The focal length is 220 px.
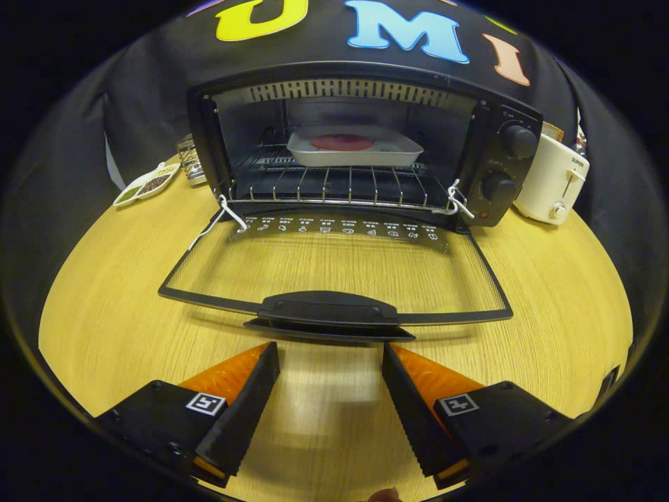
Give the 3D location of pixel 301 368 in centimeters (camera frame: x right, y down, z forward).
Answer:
(-2.1, 8.4, 12.1)

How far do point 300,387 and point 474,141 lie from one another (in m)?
0.240

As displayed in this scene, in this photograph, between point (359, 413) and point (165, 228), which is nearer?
point (359, 413)

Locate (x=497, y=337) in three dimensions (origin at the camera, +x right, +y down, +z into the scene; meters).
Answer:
(0.125, 0.076, 0.125)

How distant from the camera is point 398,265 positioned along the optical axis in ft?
0.559

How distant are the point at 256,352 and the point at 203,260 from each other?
0.344 ft

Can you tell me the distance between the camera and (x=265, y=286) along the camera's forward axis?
15.6cm

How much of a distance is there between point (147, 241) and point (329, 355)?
237mm

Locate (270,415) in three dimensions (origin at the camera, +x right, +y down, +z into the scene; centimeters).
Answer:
(-4.0, 11.5, 9.6)

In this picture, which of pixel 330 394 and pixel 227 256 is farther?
pixel 227 256

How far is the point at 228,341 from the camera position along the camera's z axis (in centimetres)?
12.9

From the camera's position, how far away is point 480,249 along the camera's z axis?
18.9 centimetres

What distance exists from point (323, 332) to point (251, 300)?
62 millimetres

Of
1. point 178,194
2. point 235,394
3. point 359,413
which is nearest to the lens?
point 235,394

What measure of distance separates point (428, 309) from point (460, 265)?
0.196 feet

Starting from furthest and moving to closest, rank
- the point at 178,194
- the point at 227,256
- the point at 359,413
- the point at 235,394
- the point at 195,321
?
the point at 178,194 → the point at 227,256 → the point at 195,321 → the point at 359,413 → the point at 235,394

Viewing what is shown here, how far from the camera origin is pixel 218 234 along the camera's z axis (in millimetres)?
193

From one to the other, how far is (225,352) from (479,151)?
25.7cm

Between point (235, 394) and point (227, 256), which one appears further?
point (227, 256)

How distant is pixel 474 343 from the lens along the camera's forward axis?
0.124 meters

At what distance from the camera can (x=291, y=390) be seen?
11.0 centimetres

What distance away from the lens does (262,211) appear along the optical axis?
0.213 metres

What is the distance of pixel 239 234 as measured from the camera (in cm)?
19.3
